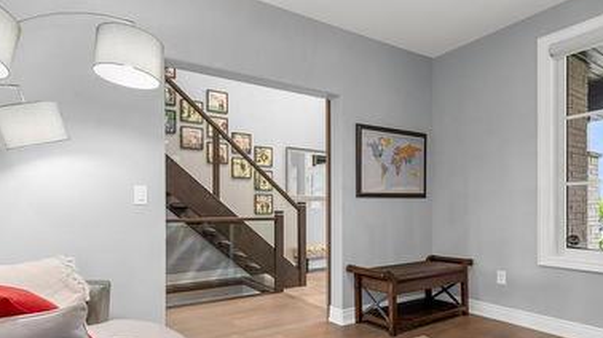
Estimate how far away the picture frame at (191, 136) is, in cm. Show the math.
Edges: (191, 125), (191, 150)
True size ~ 30.6 cm
Apparent size = 150 - 125 = 25 px
Focal length ~ 390 px
Depth = focal length * true size / apparent size = 390 * 30.6 / 25 = 477.4 cm
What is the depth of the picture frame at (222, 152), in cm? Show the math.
Edges: (205, 152), (229, 152)
True size ~ 30.8 cm
Apparent size = 229 - 205 = 24 px
Depth = focal length * true size / apparent size = 390 * 30.8 / 24 = 500.5 cm
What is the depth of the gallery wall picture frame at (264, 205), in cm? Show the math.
Edges: (263, 192), (263, 215)
True size ~ 29.0 cm
Apparent size = 215 - 192 = 23 px
Depth = focal length * true size / apparent size = 390 * 29.0 / 23 = 491.7 cm
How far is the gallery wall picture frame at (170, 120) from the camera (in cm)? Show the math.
Edges: (171, 109), (171, 135)
True size ~ 32.3 cm
Apparent size = 135 - 109 = 26 px
Depth = focal length * true size / apparent size = 390 * 32.3 / 26 = 484.5 cm
